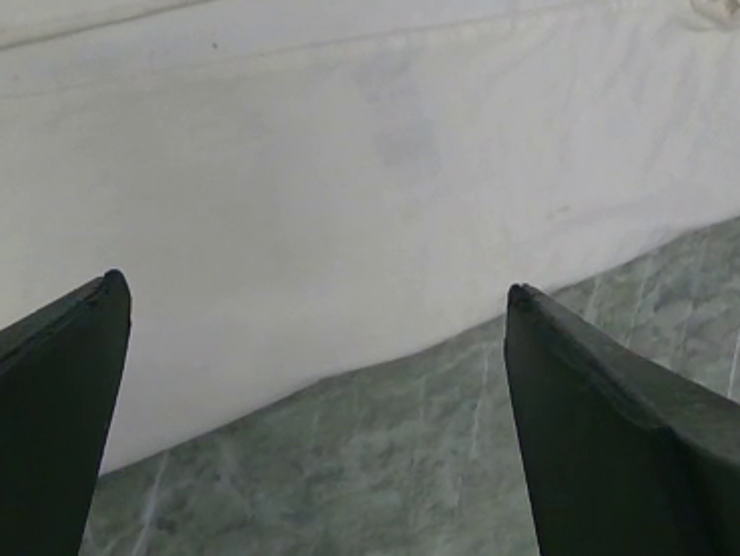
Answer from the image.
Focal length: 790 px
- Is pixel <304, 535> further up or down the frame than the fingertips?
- In the frame, pixel <304, 535> appears further down.
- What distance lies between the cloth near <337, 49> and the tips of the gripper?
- The fingertips are 198 mm from the cloth near <337, 49>.
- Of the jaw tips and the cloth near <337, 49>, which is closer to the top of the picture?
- The cloth near <337, 49> is nearer the top of the picture than the jaw tips.
